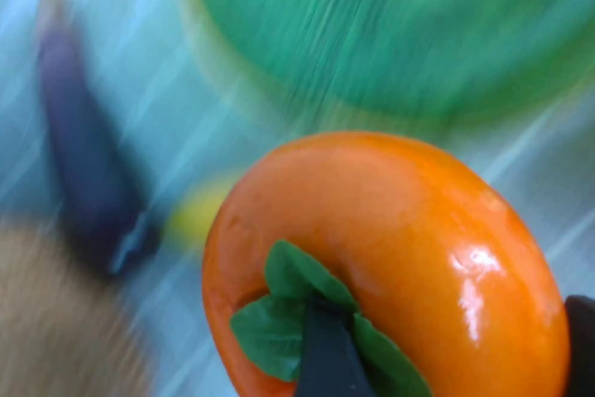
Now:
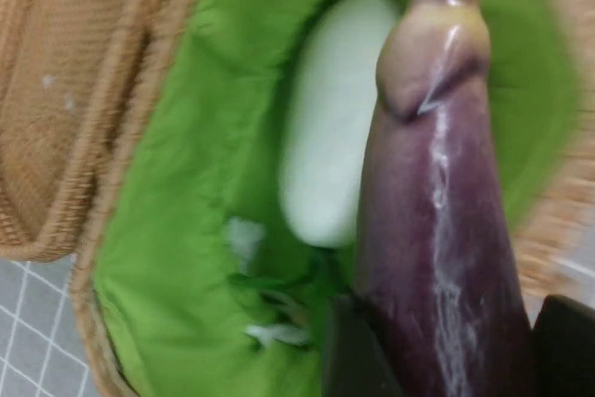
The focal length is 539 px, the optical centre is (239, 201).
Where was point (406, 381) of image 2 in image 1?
on the gripper
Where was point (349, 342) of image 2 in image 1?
on the gripper
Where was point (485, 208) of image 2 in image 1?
moved
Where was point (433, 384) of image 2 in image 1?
moved
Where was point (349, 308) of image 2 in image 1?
on the gripper
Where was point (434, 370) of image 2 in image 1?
moved
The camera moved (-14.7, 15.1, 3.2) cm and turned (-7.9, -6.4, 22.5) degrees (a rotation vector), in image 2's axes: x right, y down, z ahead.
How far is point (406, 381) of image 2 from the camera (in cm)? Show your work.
In image 1: it moves with the camera, so can't triangulate
Depth by eye ~ 9.8 cm
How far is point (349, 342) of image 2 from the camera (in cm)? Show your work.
In image 1: it moves with the camera, so can't triangulate
Depth by eye ~ 9.6 cm
